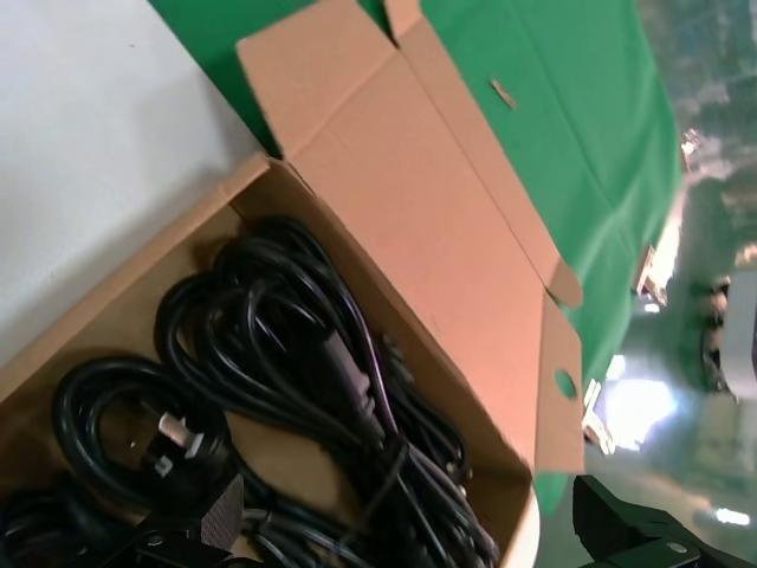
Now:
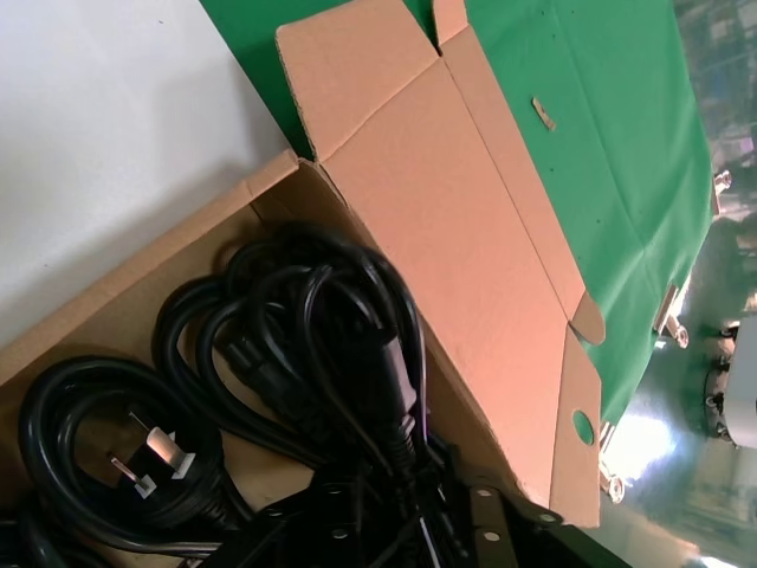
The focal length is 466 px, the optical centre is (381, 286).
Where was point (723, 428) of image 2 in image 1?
[722, 383]
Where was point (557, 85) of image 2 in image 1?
[515, 64]
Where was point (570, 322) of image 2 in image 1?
[547, 288]
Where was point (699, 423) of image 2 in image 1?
[699, 379]
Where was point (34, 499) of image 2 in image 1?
[66, 479]
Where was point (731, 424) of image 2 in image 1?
[729, 378]
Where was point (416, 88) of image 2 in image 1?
[375, 81]
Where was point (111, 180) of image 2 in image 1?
[102, 194]
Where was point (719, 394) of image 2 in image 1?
[716, 350]
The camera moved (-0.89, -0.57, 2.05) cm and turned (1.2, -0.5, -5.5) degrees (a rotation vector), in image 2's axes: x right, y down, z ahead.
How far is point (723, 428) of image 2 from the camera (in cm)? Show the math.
In image 1: (722, 383)
Lens distortion: small
Without the rotation = (722, 383) rotated by (-1.2, 0.5, 5.5) degrees = (719, 427)
Disparity in x = 719 − 723 = -4 px, too small to triangulate
Depth ≈ 321.5 cm
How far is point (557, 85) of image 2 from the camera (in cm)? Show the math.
In image 1: (515, 64)
Lens distortion: small
Without the rotation = (515, 64) rotated by (-1.2, 0.5, 5.5) degrees = (538, 89)
Disparity in x = 538 − 557 = -19 px
Pixels from centre = 538 − 381 = 157 px
Depth = (focal length × move right − pixels from centre × move ahead) / disparity = (466 × (-0.89) − 157 × 2.05) / (-19) = (-414.74 − 321.85) / (-19) = -736.59 / (-19) = 38.8 cm
